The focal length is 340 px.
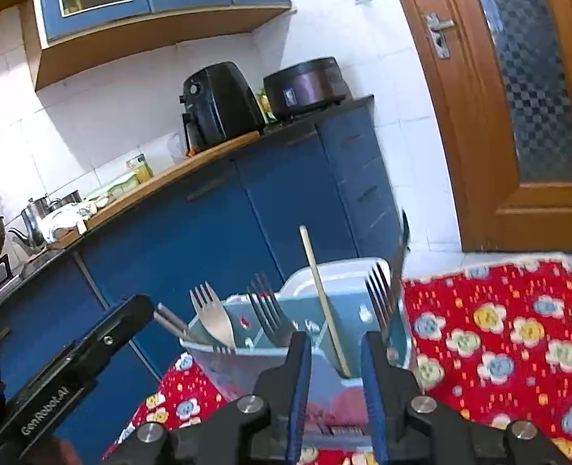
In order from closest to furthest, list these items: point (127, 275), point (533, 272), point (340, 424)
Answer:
point (340, 424)
point (533, 272)
point (127, 275)

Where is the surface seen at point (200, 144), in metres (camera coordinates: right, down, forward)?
(-0.303, -0.309, 1.115)

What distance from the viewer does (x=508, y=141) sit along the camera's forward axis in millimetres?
1036

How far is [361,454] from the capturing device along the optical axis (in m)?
0.238

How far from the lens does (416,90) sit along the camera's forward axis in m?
1.209

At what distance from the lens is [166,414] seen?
385mm

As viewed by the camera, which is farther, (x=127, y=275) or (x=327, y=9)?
(x=327, y=9)

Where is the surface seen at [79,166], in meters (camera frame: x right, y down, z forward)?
(-0.743, -0.244, 1.012)

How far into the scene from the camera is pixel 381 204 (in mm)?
1433

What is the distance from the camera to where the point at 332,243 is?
118.6 centimetres

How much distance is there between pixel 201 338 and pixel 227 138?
0.868 m

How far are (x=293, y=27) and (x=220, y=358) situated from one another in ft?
5.164

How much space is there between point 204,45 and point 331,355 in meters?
1.535

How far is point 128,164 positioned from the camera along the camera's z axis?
3.651ft

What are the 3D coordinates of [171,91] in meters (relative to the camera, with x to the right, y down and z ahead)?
(-0.495, -0.591, 1.264)

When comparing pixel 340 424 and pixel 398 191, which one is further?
pixel 398 191

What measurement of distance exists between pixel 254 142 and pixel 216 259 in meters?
0.337

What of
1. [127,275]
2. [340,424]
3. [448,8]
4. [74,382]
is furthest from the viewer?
[448,8]

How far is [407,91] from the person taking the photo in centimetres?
123.9

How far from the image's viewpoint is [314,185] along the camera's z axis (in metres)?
1.117

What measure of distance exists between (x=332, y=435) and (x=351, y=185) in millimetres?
1098

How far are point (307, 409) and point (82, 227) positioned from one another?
20.75 inches
